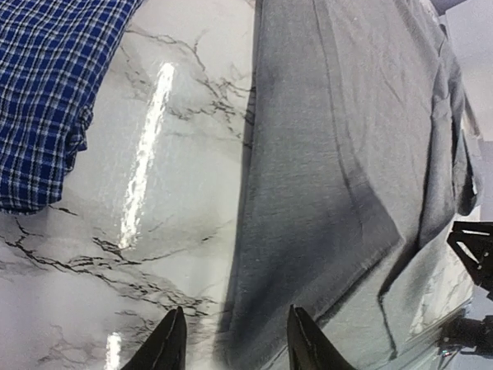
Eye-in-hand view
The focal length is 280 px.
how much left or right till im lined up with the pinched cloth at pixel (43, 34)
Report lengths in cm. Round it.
Roughly 7 cm left.

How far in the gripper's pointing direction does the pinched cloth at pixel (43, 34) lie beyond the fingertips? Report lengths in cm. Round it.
3 cm along the approach axis.

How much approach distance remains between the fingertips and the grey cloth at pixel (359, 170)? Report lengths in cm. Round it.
Roughly 13 cm ahead of the tips.

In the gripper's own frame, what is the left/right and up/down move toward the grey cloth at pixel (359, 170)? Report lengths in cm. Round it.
Roughly 10 cm right and 1 cm up.

